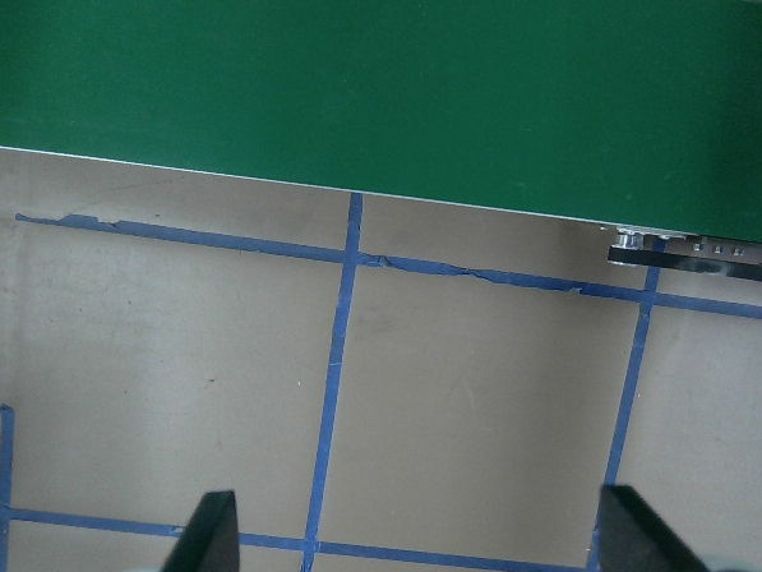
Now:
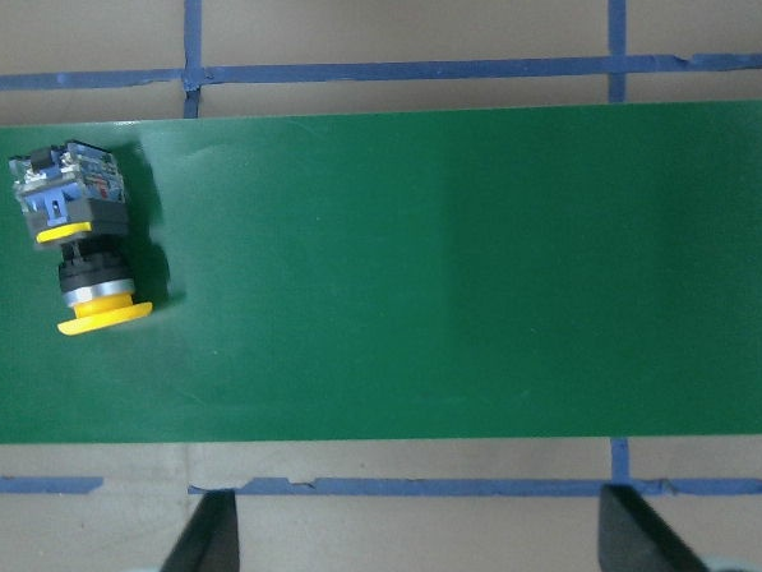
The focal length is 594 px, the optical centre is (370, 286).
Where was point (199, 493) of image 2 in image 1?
[24, 220]
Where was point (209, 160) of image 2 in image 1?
out of view
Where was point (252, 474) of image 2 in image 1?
[68, 210]
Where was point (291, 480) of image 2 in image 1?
[99, 219]
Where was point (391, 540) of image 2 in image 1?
[173, 275]
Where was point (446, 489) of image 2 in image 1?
[219, 241]
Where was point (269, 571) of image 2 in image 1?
[76, 287]
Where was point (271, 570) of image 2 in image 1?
[77, 286]
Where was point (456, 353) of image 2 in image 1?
[209, 107]
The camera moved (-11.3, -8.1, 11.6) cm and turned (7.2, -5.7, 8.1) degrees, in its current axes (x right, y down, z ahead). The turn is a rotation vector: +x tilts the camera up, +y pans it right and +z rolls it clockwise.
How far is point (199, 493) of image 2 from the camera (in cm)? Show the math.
Same point in image 1: (24, 220)
Lens distortion: small
Corrected for the turn = (24, 220) rotated by (-7.2, 5.7, -8.1) degrees = (99, 339)
Disparity in y = 339 − 493 = -154 px
Pixels from centre = 339 − 286 = 53 px
Depth = (focal length × move down − pixels from centre × move ahead) / disparity = (594 × (-8.1) − 53 × 11.6) / (-154) = (-4811.4 − 614.8) / (-154) = -5426.2 / (-154) = 35.2 cm
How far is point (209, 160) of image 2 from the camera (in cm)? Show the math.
Same point in image 1: out of view, so can't triangulate
Estimated depth ≈ 27.7 cm
